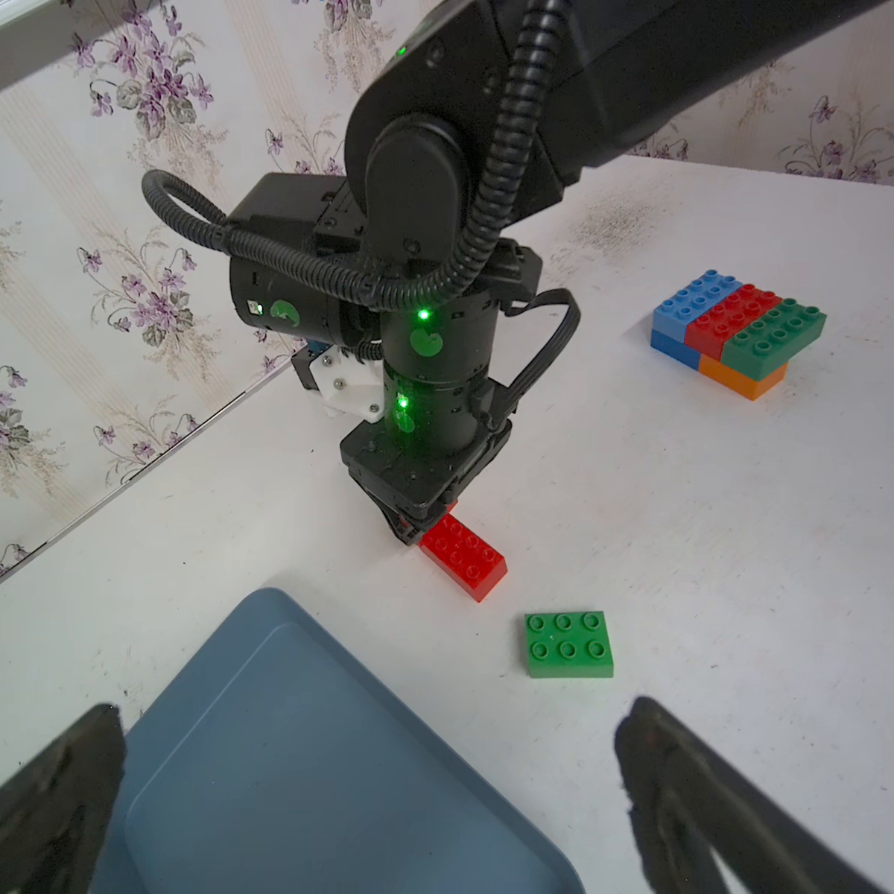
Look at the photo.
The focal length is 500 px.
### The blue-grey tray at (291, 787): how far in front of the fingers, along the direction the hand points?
roughly 5.2 inches

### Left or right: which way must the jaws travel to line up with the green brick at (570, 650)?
right

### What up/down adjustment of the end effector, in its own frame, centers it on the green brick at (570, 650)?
down by 6.1 inches

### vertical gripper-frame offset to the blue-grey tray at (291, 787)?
down by 9.6 inches

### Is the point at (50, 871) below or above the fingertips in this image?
below

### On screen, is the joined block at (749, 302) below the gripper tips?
no

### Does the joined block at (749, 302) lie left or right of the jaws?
right

